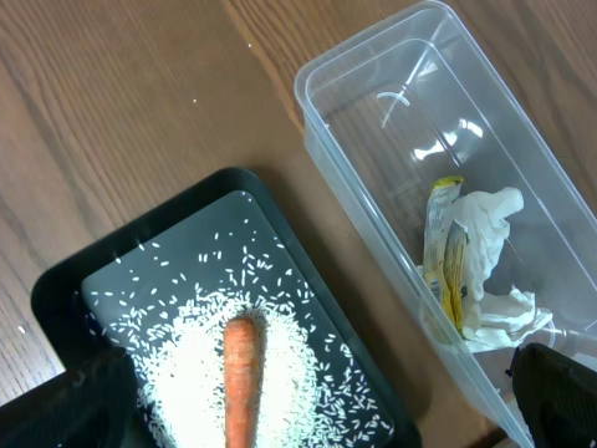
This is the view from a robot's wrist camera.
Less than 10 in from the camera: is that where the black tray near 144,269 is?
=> No.
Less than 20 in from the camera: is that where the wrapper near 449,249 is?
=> Yes.
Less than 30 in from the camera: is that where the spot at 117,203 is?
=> Yes.
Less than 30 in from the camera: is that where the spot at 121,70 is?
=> Yes.
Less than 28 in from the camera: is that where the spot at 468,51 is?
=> Yes.
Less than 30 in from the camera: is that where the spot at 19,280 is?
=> Yes.
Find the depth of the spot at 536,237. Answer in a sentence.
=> I'd say 12.8 in.
